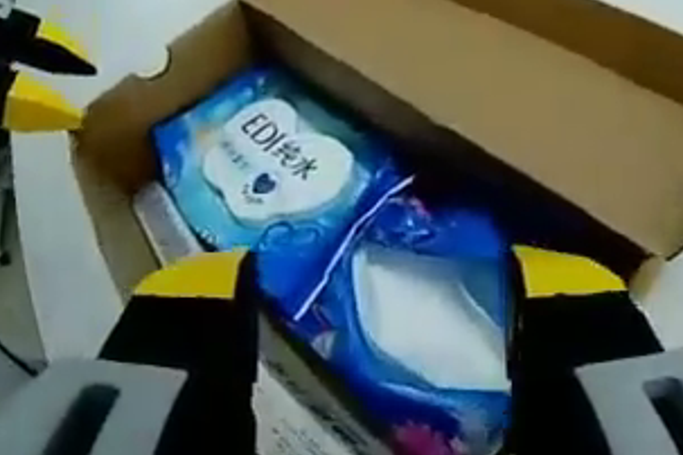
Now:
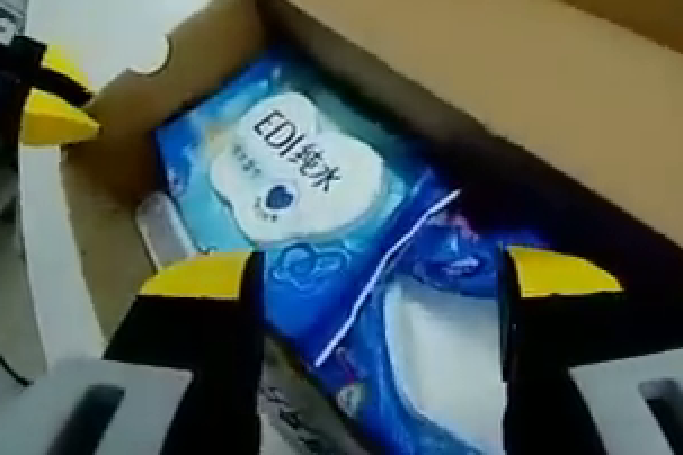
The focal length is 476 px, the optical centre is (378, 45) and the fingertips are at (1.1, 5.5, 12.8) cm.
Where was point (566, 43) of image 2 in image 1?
[512, 62]
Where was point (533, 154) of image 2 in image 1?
[478, 146]
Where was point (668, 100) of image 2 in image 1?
[596, 108]
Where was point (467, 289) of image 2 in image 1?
[421, 249]
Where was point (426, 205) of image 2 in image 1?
[387, 187]
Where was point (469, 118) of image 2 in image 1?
[429, 120]
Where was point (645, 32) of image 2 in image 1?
[587, 54]
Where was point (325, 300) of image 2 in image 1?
[303, 265]
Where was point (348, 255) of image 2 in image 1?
[322, 230]
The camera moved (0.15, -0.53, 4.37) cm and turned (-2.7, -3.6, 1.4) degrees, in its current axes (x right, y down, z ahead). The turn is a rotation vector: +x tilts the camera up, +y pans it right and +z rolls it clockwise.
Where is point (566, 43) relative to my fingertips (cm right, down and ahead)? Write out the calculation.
Match in image 1: (512, 62)
Lens distortion: too large to triangulate
Depth by eye ~ 22.4 cm
Right of the camera ~ 9.4 cm
Down from the camera ~ -0.1 cm
From the fingertips = (right, down, depth) - fingertips = (9.4, -0.1, 22.4) - (1.1, 5.5, 12.8) = (8.3, -5.6, 9.6) cm
Would closing now pinch that exact spot? no
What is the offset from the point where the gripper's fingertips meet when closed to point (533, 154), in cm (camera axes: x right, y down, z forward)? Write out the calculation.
Match in image 1: (478, 146)
Lens distortion: too large to triangulate
Depth by eye ~ 13.7 cm
Right of the camera ~ 4.7 cm
Down from the camera ~ 3.3 cm
From the fingertips = (right, down, depth) - fingertips = (4.7, 3.3, 13.7) - (1.1, 5.5, 12.8) = (3.6, -2.2, 0.9) cm
Would closing now pinch that exact spot? no
